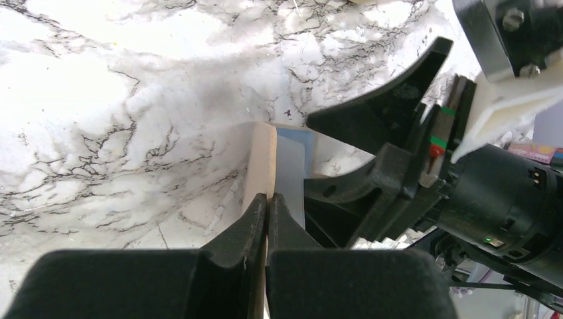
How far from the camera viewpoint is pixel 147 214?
0.654 ft

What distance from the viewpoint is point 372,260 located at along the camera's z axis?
0.109 ft

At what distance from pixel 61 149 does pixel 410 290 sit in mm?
200

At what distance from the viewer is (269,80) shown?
0.234m

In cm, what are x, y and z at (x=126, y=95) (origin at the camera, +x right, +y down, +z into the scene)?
(-10.0, -4.3, 18.1)

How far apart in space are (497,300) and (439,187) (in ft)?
2.188

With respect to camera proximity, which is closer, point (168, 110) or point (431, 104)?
point (168, 110)

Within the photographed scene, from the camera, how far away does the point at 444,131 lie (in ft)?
0.454

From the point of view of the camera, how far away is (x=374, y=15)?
0.286m

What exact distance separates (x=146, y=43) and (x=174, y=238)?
136 millimetres

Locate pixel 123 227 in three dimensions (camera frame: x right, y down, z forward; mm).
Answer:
(-109, 44, 192)

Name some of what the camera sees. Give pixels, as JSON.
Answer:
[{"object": "blue panel", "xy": [292, 174]}]

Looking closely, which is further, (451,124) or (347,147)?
(347,147)

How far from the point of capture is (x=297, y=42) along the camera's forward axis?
9.55 inches

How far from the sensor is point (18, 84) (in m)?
0.152

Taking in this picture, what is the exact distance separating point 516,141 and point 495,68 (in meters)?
0.554

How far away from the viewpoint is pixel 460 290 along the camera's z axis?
0.500 meters

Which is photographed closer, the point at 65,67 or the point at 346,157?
the point at 65,67
